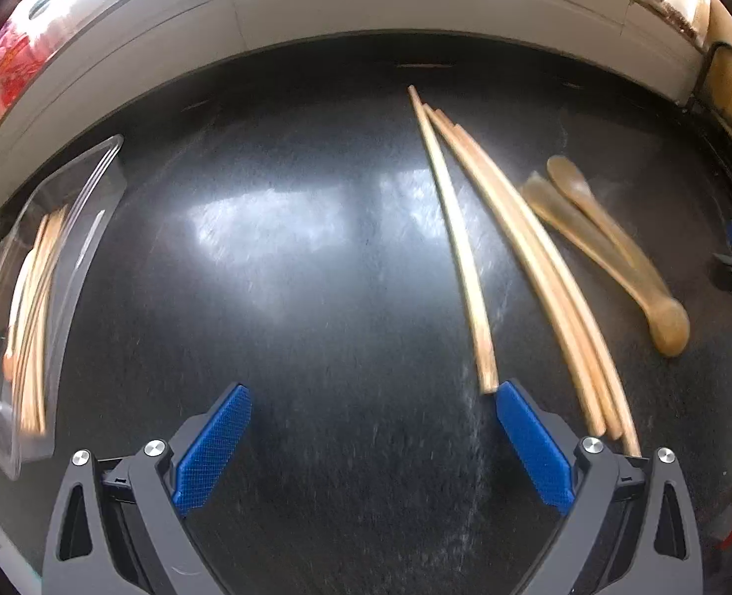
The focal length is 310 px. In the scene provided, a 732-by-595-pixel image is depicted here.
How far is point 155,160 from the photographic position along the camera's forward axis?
22.0 cm

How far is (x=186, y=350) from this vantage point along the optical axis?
0.474 ft

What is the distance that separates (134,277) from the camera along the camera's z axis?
169 mm

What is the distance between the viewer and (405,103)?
8.62 inches

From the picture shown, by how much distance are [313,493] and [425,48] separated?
1.254 ft

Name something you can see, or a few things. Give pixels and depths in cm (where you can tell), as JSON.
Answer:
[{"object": "clear container", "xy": [80, 209]}, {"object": "dark counter", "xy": [295, 283], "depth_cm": 15.6}]

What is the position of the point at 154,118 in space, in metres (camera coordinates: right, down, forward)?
(-0.256, -0.217, 0.255)

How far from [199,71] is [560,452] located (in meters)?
0.410

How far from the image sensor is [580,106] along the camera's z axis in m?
0.228

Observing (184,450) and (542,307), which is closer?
(184,450)

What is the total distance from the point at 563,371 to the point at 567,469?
0.082m

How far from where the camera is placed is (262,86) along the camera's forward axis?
0.257 m

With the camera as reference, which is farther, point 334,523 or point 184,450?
point 334,523

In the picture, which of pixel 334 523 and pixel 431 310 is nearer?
pixel 334 523

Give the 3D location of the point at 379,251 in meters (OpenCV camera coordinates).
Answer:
(0.007, -0.024, 0.161)

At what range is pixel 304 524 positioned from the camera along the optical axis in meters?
0.107

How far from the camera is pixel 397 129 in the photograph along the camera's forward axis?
0.667 feet
